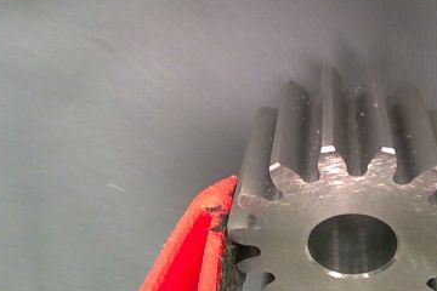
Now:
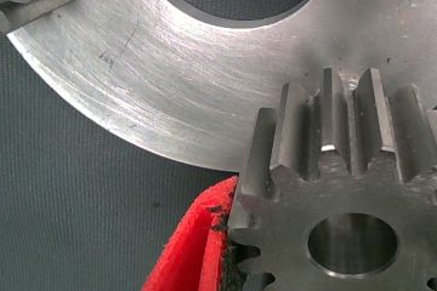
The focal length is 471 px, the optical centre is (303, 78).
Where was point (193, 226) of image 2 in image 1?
on the gripper
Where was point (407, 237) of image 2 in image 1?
on the gripper
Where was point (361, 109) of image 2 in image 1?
on the gripper
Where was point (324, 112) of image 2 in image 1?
on the gripper
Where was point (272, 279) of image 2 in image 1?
on the gripper
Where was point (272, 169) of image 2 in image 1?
on the gripper
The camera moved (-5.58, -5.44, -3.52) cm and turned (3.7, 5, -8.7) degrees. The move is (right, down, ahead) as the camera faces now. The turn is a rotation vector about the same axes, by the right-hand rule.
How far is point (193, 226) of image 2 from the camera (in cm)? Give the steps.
Same point in image 1: it moves with the camera, so can't triangulate
Estimated depth ≈ 7.5 cm
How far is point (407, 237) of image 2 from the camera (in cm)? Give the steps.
Same point in image 1: it moves with the camera, so can't triangulate
Estimated depth ≈ 7.7 cm
